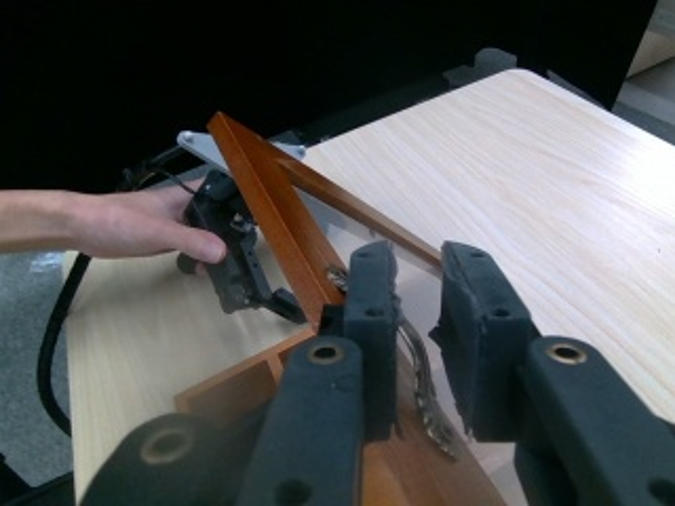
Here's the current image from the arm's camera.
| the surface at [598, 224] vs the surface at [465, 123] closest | surface at [598, 224] |
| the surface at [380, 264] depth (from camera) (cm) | 9.6 |
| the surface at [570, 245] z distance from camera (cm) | 37.7 |
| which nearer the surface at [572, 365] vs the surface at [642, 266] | surface at [572, 365] |
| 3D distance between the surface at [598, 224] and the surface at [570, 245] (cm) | 3.8 |
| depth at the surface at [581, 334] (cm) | 31.9 |
